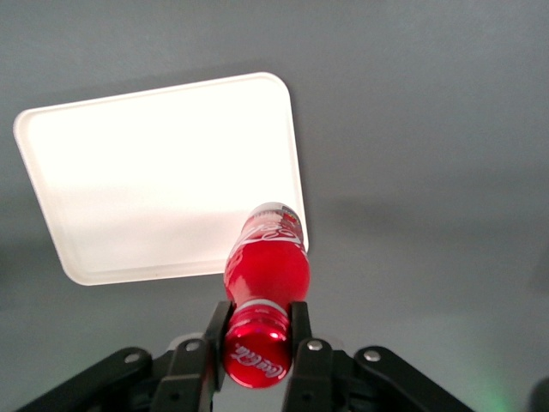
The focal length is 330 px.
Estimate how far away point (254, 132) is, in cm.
43.7
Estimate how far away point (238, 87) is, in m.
0.422
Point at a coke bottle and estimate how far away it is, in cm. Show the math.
Location: (267, 268)
Opposite edges: (227, 295), (304, 296)
Apparent span = sqrt((304 - 227)^2 + (296 - 295)^2) = 77 px
True span ≈ 4.2 cm
Depth = focal length * true span / apparent span = 330 * 4.2 / 77 = 18.0 cm
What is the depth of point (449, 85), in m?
0.414
